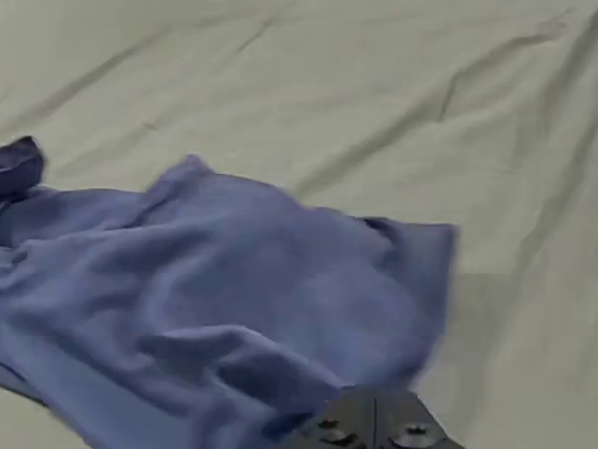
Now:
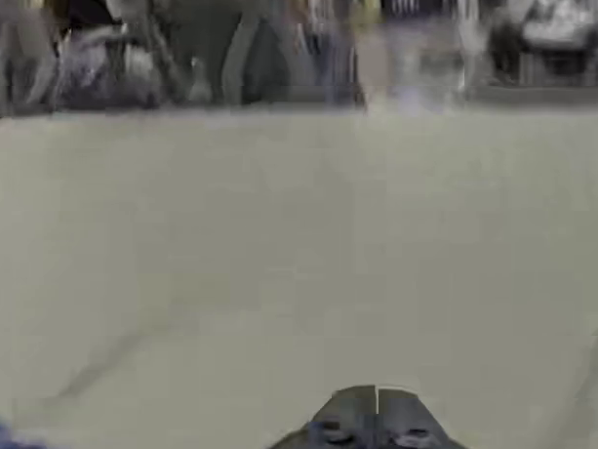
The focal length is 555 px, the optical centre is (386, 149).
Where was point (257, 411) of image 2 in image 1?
[201, 101]
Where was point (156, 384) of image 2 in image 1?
[131, 90]
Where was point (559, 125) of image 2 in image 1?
out of view
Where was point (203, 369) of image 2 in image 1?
[168, 78]
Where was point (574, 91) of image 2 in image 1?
out of view
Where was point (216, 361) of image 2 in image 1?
[179, 73]
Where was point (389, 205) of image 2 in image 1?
out of view
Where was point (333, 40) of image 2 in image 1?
out of view
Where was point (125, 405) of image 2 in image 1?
[105, 105]
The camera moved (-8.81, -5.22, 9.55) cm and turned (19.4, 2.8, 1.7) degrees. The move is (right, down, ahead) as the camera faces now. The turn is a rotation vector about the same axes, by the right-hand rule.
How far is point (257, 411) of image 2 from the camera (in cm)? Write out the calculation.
In image 1: (201, 101)
Lens distortion: too large to triangulate
Depth by eye ≈ 31.4 cm
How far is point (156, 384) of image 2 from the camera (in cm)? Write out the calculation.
In image 1: (131, 90)
Lens distortion: too large to triangulate
Depth by eye ≈ 33.4 cm
